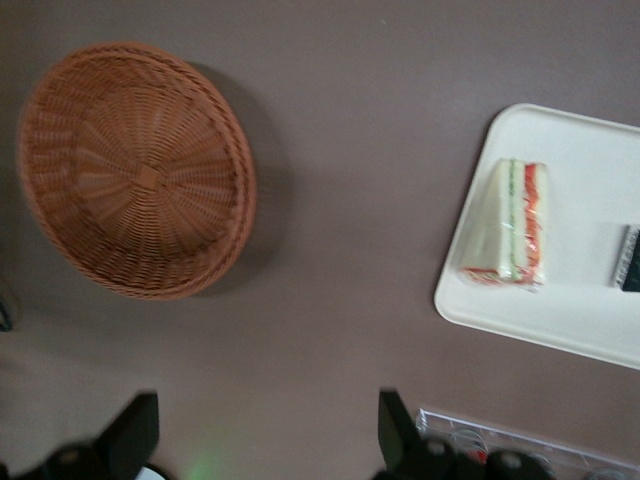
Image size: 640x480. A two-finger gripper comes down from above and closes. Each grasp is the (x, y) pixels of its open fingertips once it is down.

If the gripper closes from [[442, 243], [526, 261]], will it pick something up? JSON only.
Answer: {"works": false, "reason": "finger_hits_object"}

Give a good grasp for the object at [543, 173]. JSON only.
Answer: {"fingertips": [[478, 228], [564, 248]]}

